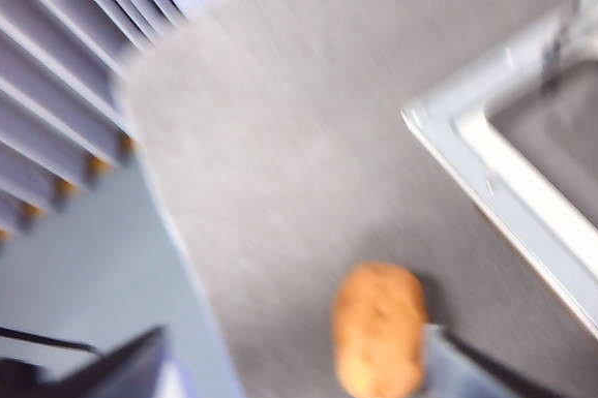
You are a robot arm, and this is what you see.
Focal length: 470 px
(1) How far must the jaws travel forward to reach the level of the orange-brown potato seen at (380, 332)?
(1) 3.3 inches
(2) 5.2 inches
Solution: 2
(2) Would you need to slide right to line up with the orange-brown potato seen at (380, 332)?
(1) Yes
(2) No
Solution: 1
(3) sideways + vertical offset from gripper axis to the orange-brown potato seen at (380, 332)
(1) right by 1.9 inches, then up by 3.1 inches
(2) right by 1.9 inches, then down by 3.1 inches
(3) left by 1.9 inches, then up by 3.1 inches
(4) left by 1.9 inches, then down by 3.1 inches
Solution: 2
